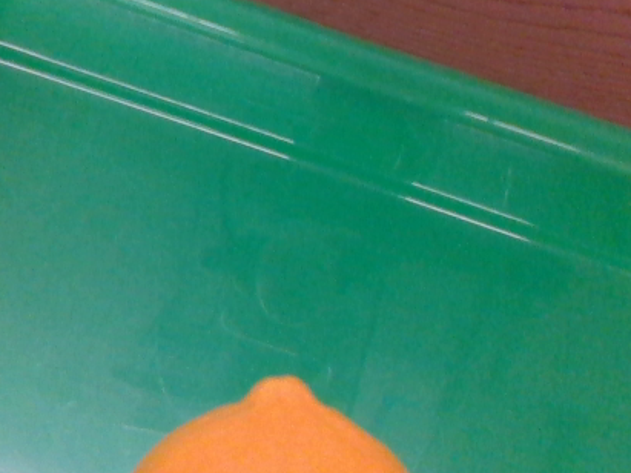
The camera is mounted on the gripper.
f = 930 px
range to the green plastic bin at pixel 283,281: 37.4 centimeters
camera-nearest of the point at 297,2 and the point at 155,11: The point at 155,11
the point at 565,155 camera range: 24.8 centimeters
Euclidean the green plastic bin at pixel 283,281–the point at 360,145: 7.1 centimeters
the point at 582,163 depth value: 24.9 centimeters
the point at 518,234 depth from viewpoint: 37.3 centimeters
